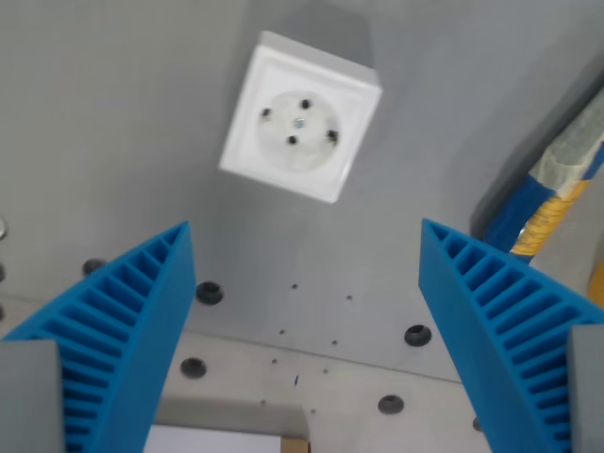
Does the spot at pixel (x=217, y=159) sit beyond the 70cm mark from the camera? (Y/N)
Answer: N
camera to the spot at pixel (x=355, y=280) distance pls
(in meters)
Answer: 0.36m
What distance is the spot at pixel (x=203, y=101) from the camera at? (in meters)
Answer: 0.31m
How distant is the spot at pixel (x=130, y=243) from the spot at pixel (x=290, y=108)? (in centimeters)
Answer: 14cm
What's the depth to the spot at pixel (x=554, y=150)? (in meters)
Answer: 0.31m
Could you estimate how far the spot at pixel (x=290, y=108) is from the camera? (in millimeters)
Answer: 283mm
